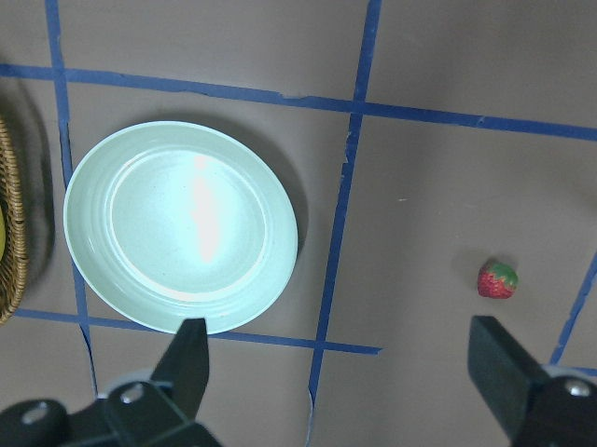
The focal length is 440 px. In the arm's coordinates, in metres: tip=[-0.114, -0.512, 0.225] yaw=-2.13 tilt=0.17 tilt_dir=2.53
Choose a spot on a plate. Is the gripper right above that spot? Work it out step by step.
Plate: at (181, 223)
Going straight down, the gripper lands at: (326, 171)
Error right in the image ≈ -0.127 m
Error up in the image ≈ -0.043 m
Image right, in the arm's axes = (cos(yaw), sin(yaw)) = (cos(-2.13), sin(-2.13)) = (-0.531, -0.848)
Image up, in the arm's axes = (-sin(yaw), cos(yaw)) = (0.848, -0.531)
Move = error right * image right + error up * image up = -0.127 * (-0.531, -0.848) + (-0.043) * (0.848, -0.531) = (0.031, 0.131) m
Target = tip + move = (-0.114, -0.512) + (0.031, 0.131) = (-0.083, -0.381) m
Length of the move = sqrt(0.031^2 + 0.131^2) = 0.135 m
Lined up (within 0.02 m)? 0.135 >= 0.02, so no
